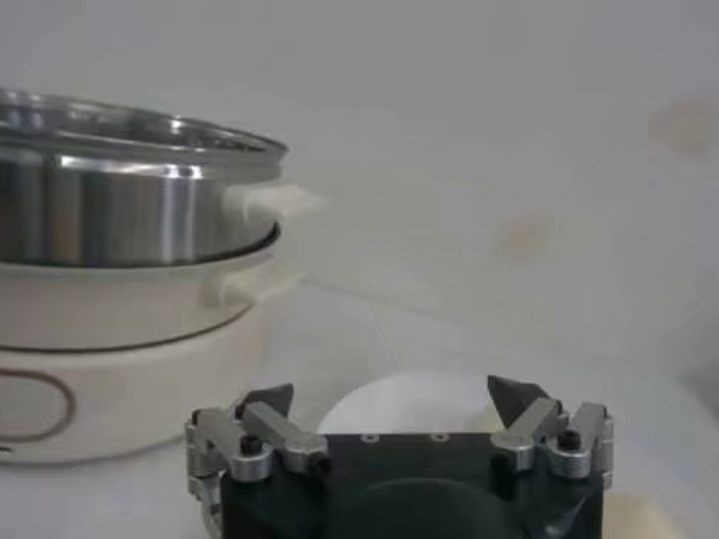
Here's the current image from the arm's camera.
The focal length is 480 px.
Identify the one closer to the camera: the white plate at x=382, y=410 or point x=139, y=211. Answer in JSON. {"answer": "point x=139, y=211"}
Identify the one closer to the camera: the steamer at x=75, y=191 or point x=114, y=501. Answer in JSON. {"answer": "steamer at x=75, y=191"}
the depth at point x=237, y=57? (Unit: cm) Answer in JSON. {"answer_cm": 69.3}
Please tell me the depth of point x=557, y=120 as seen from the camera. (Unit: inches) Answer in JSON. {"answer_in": 23.0}
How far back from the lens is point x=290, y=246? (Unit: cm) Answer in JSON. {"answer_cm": 71.0}
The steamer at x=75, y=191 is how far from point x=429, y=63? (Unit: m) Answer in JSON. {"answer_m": 0.493}
